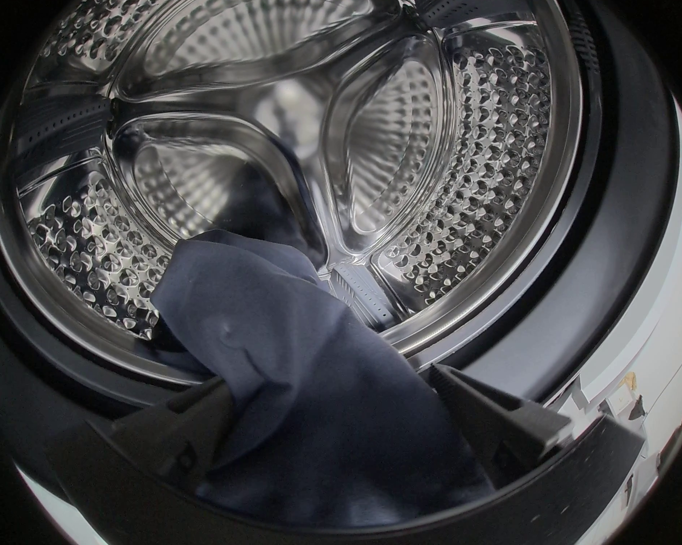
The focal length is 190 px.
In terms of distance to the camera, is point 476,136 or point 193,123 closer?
point 193,123

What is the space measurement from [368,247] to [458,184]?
0.617 feet

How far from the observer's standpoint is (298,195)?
245 mm

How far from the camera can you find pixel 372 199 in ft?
1.012

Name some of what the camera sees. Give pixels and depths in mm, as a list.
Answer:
- steel drum [429, 212]: 294 mm

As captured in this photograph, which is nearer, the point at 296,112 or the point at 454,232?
the point at 296,112

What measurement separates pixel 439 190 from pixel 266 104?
0.930 ft

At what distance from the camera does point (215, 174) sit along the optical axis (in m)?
0.198

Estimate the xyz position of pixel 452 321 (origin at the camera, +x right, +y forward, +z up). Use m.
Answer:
(0.081, 0.123, -0.036)

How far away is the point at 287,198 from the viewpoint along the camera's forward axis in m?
0.246

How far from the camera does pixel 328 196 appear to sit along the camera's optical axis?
0.855ft

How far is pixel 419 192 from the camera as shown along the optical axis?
1.017 feet

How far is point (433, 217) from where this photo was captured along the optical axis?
0.284 metres

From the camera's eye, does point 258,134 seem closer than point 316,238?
Yes

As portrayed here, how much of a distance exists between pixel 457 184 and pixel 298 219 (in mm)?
253

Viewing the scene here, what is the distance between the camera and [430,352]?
11.4 cm

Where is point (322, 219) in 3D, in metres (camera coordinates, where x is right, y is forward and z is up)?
(-0.028, 0.280, 0.081)

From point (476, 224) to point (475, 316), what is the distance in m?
0.177
